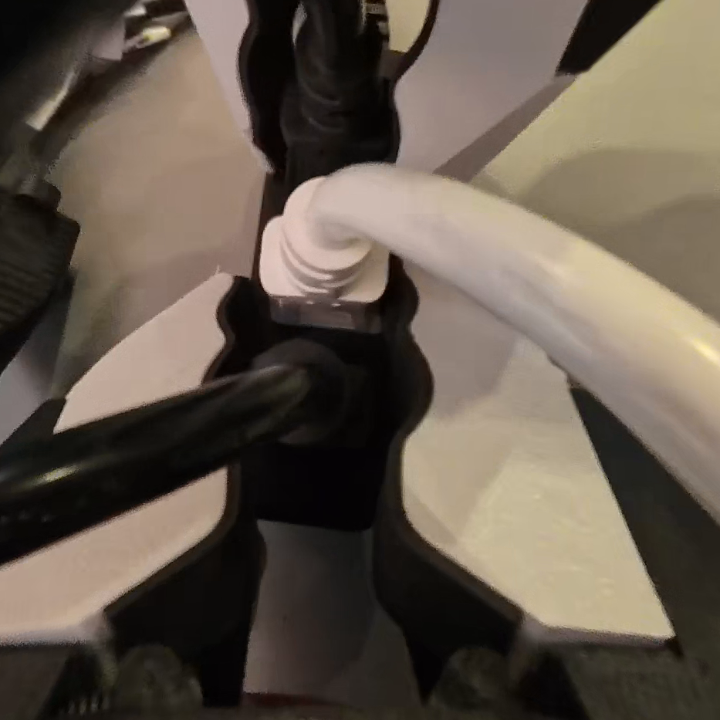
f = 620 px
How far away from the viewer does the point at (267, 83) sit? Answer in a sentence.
It's about 11.6cm away.
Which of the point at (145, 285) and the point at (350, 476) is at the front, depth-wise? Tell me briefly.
Closer: the point at (350, 476)
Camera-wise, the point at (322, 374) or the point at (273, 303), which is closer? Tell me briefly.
The point at (322, 374).
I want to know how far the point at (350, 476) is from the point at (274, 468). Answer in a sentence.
I'd say 1.4cm.
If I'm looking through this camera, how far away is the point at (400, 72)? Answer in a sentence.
It's 9.6cm away.
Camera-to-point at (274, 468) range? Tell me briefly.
Estimated at 11.4cm.
